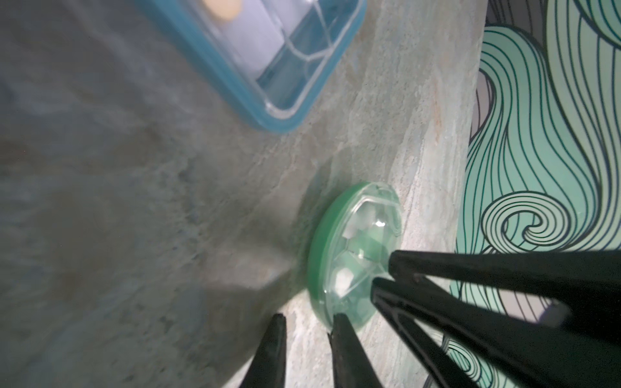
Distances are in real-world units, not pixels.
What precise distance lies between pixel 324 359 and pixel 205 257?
108 millimetres

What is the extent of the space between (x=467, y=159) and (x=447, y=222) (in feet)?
0.433

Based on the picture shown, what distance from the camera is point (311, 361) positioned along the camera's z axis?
4.93 inches

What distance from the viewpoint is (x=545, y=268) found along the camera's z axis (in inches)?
3.24

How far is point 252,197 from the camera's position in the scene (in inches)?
3.24

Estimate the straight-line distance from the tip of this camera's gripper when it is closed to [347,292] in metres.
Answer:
0.031

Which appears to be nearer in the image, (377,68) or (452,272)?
(452,272)

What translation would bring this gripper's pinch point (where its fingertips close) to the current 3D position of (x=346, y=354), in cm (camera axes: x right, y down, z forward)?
(1.3, -0.4, -2.6)

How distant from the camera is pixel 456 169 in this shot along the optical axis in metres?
0.299

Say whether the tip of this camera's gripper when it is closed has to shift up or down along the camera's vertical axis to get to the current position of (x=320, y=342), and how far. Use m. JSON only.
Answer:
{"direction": "down", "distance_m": 0.031}

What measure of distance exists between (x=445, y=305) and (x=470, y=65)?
12.15 inches

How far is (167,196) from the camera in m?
0.063

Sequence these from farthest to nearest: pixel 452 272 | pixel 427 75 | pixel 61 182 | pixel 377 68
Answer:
pixel 427 75 → pixel 377 68 → pixel 452 272 → pixel 61 182

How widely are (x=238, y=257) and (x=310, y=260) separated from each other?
3.6 cm

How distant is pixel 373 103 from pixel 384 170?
0.147 ft

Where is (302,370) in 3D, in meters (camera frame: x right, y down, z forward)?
(-0.003, 0.091, 0.121)

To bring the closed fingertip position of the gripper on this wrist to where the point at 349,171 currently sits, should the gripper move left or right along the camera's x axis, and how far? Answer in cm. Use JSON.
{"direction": "right", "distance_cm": 2.4}

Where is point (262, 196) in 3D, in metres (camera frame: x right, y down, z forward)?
(-0.017, 0.000, 0.086)

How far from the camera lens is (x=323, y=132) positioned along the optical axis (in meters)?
0.103

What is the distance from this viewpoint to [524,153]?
1.058ft

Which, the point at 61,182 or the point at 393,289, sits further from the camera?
the point at 393,289

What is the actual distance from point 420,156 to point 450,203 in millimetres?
144

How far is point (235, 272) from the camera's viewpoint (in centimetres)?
8.2

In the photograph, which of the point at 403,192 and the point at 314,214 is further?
the point at 403,192

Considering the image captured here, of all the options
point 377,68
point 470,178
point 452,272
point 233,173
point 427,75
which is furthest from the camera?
point 470,178

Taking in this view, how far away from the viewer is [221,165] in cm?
7.2

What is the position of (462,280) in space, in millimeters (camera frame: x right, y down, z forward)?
(70, 35, 98)
